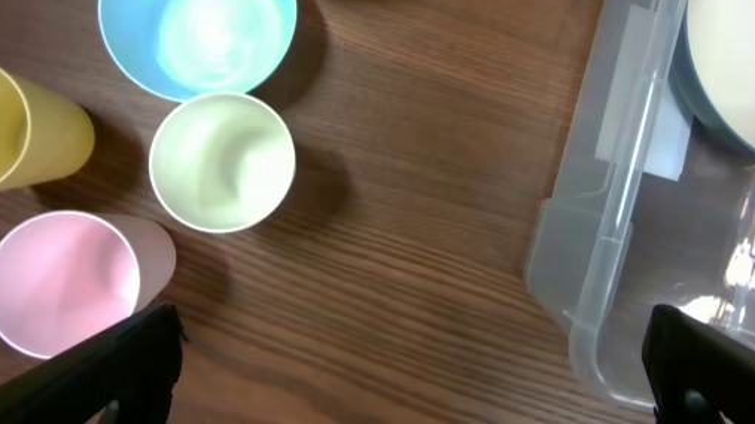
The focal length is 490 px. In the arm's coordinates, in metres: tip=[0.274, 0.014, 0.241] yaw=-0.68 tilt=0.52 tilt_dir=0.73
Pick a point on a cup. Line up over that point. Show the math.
Cup: pixel (222, 148)
Where the gripper would land: (382, 225)
Offset right in the image ≈ -0.110 m
Offset up in the image ≈ 0.054 m
Image right, in the arm's axes = (cos(yaw), sin(yaw)) = (cos(-0.68), sin(-0.68)) = (0.778, -0.629)
Image up, in the arm's axes = (-sin(yaw), cos(yaw)) = (0.629, 0.778)
Move = offset right × image right + offset up × image up = -0.110 × (0.778, -0.629) + 0.054 × (0.629, 0.778) = (-0.052, 0.111) m
New position = tip + move = (0.274, 0.014) + (-0.052, 0.111) = (0.222, 0.125) m
Distance to move = √((-0.052)² + 0.111²) = 0.123 m
Already lined up (within 0.02 m)? 0.123 ≥ 0.02, so no
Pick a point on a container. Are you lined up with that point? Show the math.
Container: pixel (745, 240)
Where the gripper would land: (382, 225)
Offset right in the image ≈ 0.283 m
Offset up in the image ≈ -0.013 m
Image right, in the arm's axes = (cos(yaw), sin(yaw)) = (cos(-0.68), sin(-0.68)) = (0.778, -0.629)
Image up, in the arm's axes = (-sin(yaw), cos(yaw)) = (0.629, 0.778)
Move = offset right × image right + offset up × image up = 0.283 × (0.778, -0.629) + (-0.013) × (0.629, 0.778) = (0.212, -0.188) m
New position = tip + move = (0.274, 0.014) + (0.212, -0.188) = (0.486, -0.174) m
Distance to move = √(0.212² + (-0.188)²) = 0.283 m
Lined up (within 0.02 m)? 0.283 ≥ 0.02, so no
